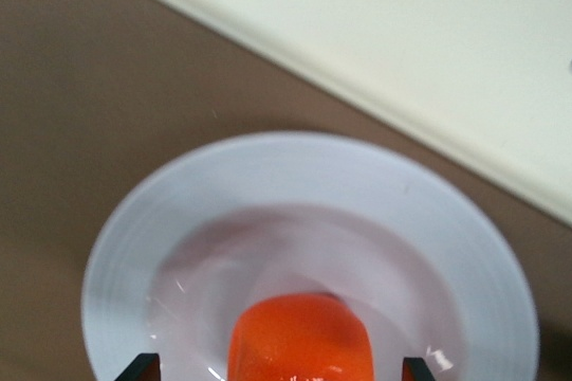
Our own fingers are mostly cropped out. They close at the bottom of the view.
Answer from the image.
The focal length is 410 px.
Prompt: does the white plate near 442,232 fall within 4 cm of gripper tips
Format: JSON
Response: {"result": false}

Prompt: How far the fingers are from the orange near 302,363? Report lengths in cm. Roughly is fine. Format: JSON
Response: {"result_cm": 1}

